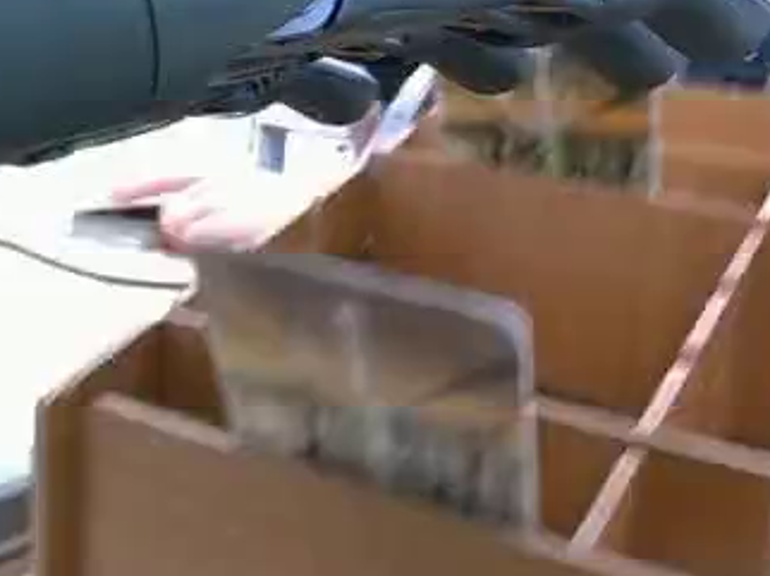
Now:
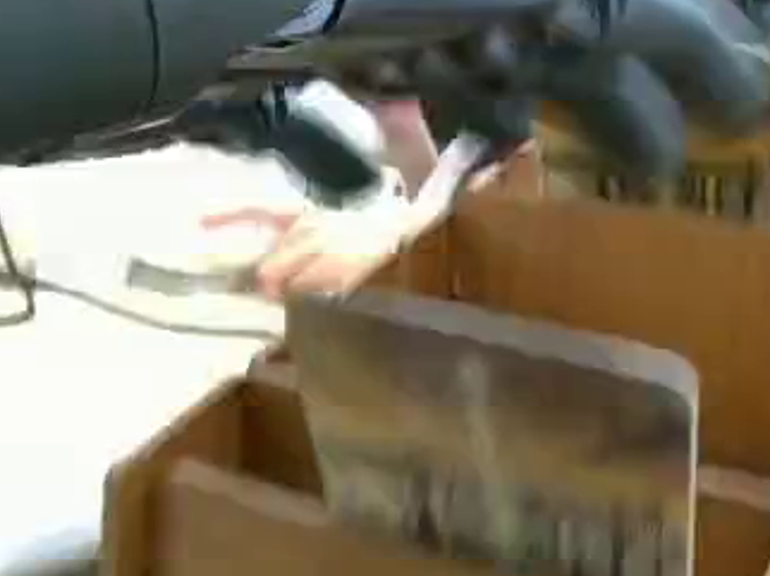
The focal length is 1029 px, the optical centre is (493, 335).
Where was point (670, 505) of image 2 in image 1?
[510, 429]
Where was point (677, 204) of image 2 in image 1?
[563, 171]
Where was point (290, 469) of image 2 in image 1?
[199, 400]
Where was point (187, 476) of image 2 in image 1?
[110, 406]
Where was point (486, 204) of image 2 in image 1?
[394, 166]
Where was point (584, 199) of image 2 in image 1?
[481, 164]
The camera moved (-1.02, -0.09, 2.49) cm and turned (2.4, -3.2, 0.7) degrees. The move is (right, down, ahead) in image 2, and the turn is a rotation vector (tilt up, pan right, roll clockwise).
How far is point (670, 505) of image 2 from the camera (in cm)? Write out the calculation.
Same point in image 1: (510, 429)
Lens distortion: small
Corrected for the turn = (510, 429) rotated by (-2.4, 3.2, -0.7) degrees = (569, 472)
Shift in x = 569 - 670 = -101 px
Pixels from centre = 569 - 493 = 76 px
Depth = (focal length × move right - pixels from centre × move ahead) / shift = (1029 × (-1.02) - 76 × 2.49) / (-101) = (-1049.58 - 189.24) / (-101) = -1238.82 / (-101) = 12.3 cm
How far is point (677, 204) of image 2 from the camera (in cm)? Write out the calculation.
Same point in image 1: (563, 171)
Lens distortion: small
Corrected for the turn = (563, 171) rotated by (-2.4, 3.2, -0.7) degrees = (619, 213)
Shift in x = 619 - 677 = -58 px
Pixels from centre = 619 - 493 = 126 px
Depth = (focal length × move right - pixels from centre × move ahead) / shift = (1029 × (-1.02) - 126 × 2.49) / (-58) = (-1049.58 - 313.74) / (-58) = -1363.32 / (-58) = 23.5 cm
